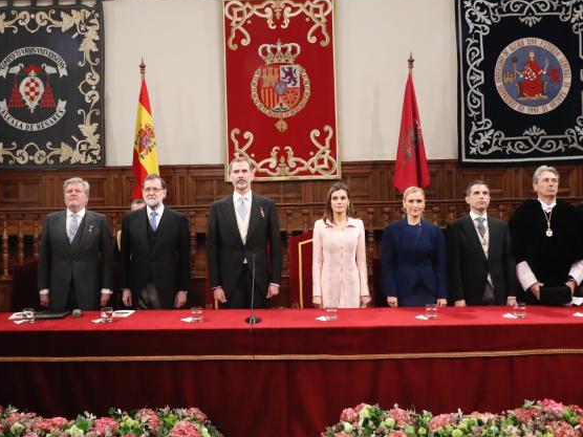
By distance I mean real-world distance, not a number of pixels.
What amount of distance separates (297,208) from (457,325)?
3.43 metres

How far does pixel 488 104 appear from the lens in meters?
7.25

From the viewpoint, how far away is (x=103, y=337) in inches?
119

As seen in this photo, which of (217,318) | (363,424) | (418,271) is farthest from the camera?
(418,271)

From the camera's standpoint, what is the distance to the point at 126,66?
7173mm

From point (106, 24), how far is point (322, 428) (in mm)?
5807

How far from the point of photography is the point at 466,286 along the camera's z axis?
4.04 m

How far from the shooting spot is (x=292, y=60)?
7.18 m

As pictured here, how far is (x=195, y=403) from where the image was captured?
10.0ft

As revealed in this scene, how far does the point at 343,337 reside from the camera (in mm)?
3054

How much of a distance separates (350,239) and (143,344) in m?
1.54

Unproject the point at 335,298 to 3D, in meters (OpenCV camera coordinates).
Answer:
(0.28, 0.52, 4.00)

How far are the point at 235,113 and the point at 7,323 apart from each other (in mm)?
4478

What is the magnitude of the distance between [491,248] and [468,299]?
0.36 meters

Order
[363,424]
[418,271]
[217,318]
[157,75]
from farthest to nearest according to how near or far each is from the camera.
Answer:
1. [157,75]
2. [418,271]
3. [217,318]
4. [363,424]

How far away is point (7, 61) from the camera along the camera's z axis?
7.01 m

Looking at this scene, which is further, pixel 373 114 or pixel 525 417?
pixel 373 114

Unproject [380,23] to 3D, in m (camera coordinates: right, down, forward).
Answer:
(1.05, -2.32, 7.22)

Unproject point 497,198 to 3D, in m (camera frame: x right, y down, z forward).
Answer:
(2.26, -0.22, 6.81)

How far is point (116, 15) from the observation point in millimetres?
7143

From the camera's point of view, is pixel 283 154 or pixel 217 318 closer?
pixel 217 318

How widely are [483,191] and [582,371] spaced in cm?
128

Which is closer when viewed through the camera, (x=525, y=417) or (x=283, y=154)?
(x=525, y=417)
